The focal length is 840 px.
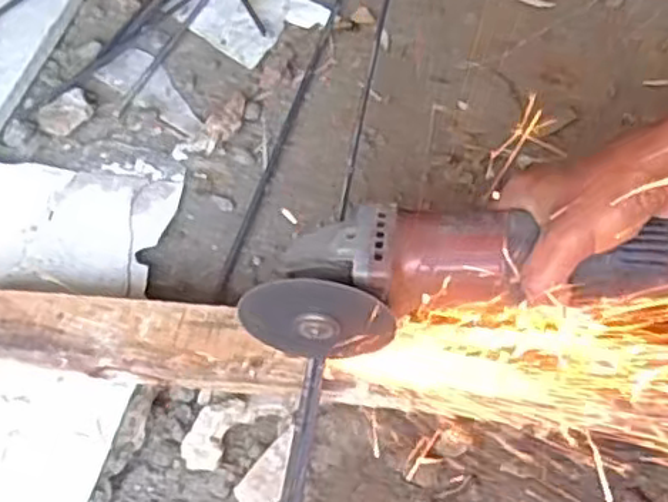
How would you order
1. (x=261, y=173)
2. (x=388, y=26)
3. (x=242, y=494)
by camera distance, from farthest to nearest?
(x=388, y=26), (x=261, y=173), (x=242, y=494)

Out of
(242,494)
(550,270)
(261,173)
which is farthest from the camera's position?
(261,173)

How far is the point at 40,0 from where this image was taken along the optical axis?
38.27 inches

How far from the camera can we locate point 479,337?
0.57 metres

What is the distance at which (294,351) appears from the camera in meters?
0.58

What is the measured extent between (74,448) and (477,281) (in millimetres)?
327

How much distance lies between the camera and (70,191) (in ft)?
2.65

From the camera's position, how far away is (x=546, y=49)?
881 mm

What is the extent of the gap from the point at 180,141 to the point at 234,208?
0.350 ft

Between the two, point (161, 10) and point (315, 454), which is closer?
point (315, 454)

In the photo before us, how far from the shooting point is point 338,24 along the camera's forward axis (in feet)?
3.04

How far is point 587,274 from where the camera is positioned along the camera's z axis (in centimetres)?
50.8

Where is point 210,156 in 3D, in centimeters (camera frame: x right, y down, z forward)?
(-12.2, -9.4, 83.0)

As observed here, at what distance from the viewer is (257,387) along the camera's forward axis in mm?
605

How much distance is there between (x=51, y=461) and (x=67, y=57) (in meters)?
0.50

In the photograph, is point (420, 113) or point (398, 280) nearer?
point (398, 280)

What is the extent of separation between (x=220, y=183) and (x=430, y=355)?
0.33 meters

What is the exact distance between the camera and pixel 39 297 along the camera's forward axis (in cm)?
66.2

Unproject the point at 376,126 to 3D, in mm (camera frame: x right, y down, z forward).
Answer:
(42, -124, 835)

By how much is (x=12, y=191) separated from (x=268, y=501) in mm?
403

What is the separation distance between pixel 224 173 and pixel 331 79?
159mm

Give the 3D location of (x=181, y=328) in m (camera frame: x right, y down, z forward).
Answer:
(-0.113, 0.058, 0.625)

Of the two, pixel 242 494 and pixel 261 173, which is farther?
pixel 261 173
